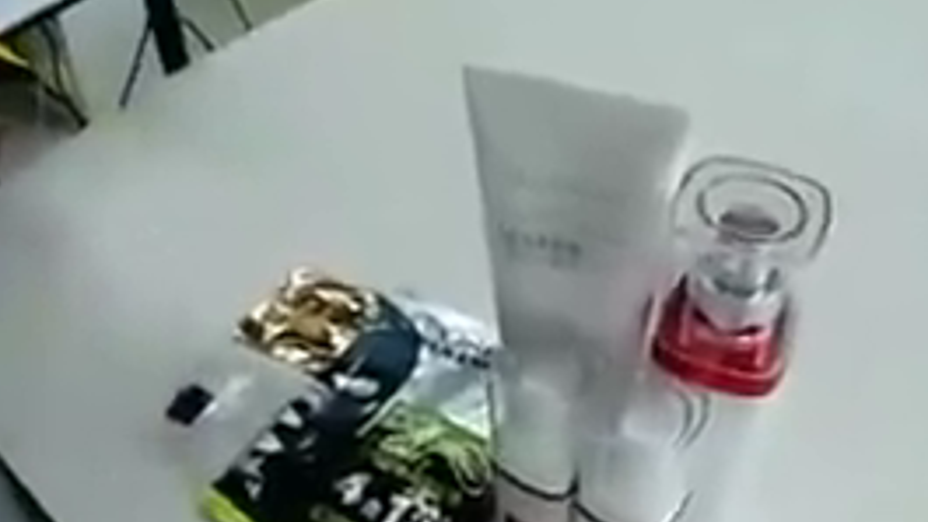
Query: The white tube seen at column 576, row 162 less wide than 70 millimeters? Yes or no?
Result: Yes.
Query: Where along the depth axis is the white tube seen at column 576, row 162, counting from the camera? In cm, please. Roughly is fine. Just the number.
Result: 18
